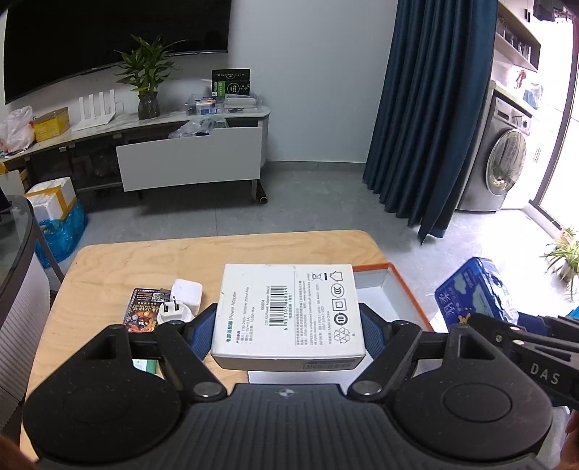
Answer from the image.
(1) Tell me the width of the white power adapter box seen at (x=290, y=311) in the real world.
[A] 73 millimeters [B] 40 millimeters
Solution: [A] 73 millimeters
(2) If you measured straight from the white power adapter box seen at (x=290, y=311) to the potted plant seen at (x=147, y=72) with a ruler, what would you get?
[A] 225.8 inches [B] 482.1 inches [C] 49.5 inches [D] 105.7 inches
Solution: [C] 49.5 inches
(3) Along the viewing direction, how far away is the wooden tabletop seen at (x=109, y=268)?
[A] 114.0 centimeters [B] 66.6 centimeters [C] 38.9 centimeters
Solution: [C] 38.9 centimeters
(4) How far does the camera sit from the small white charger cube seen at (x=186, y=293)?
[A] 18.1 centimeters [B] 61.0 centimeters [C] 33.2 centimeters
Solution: [C] 33.2 centimeters
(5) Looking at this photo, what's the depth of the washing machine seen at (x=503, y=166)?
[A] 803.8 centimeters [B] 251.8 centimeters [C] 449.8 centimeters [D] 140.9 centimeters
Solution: [D] 140.9 centimeters
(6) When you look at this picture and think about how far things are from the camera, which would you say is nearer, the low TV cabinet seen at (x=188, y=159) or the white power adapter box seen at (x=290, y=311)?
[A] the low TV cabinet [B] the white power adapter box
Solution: [B] the white power adapter box
